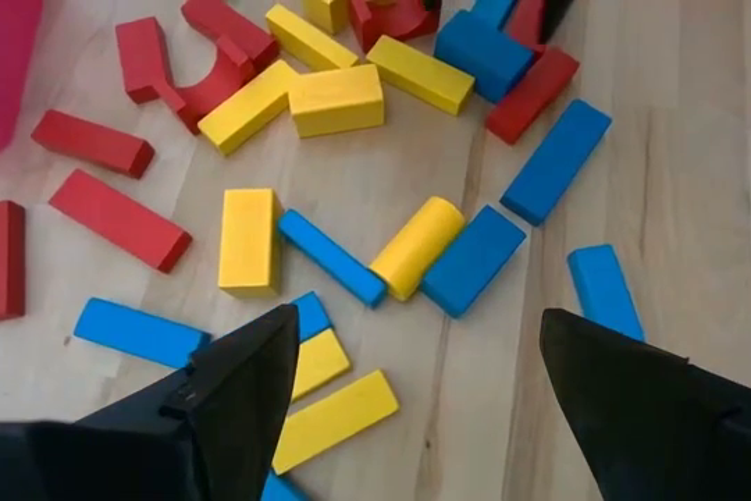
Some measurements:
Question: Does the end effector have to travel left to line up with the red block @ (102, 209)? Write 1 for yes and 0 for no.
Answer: 1

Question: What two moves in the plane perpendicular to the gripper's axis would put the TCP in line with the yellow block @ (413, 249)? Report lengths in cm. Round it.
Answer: right by 1 centimetre and down by 3 centimetres

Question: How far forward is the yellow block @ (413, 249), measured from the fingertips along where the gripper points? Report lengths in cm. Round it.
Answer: 15 centimetres

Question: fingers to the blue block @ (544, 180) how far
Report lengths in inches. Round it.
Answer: 8 inches

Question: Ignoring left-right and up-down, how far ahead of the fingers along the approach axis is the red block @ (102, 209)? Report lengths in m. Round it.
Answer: 0.18 metres

